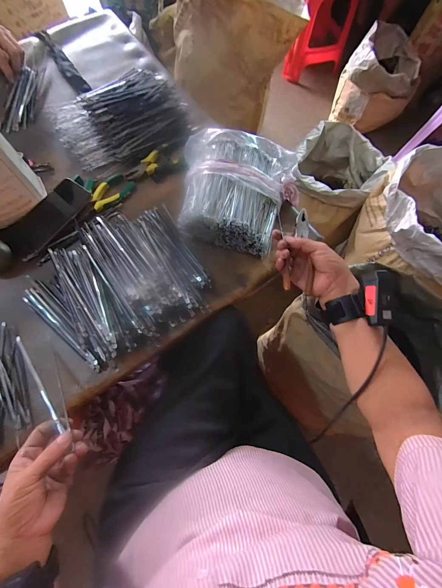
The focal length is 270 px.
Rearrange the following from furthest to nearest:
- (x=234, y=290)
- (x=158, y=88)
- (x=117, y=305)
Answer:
(x=158, y=88) → (x=234, y=290) → (x=117, y=305)

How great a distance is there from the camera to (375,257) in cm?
69.3

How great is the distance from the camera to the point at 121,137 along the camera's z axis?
0.56m

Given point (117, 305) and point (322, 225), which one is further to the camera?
point (322, 225)

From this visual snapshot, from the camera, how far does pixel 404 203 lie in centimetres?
61.4

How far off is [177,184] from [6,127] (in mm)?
419

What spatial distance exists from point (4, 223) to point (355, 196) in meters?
0.85

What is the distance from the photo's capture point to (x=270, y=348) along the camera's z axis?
783 mm

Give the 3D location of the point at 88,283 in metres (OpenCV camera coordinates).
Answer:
(-0.223, -0.018, 0.454)

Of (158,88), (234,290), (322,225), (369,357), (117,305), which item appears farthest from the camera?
(322,225)

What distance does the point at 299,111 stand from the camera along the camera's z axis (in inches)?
58.25

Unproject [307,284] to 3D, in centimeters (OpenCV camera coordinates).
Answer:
(13.5, -1.5, 42.3)

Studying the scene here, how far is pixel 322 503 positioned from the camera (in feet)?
1.12

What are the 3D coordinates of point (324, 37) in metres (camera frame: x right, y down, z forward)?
(0.651, -1.617, 1.701)

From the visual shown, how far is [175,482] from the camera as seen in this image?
0.37 metres

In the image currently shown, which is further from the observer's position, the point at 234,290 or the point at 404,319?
the point at 404,319

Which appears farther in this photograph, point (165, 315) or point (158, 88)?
point (158, 88)

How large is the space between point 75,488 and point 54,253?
0.77 m

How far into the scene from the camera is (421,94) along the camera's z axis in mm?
1625

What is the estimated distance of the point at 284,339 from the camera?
684mm

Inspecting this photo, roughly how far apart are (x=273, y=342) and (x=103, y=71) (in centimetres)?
82.6

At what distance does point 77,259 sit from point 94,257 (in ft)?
0.12

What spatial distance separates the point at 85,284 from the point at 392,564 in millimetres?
477
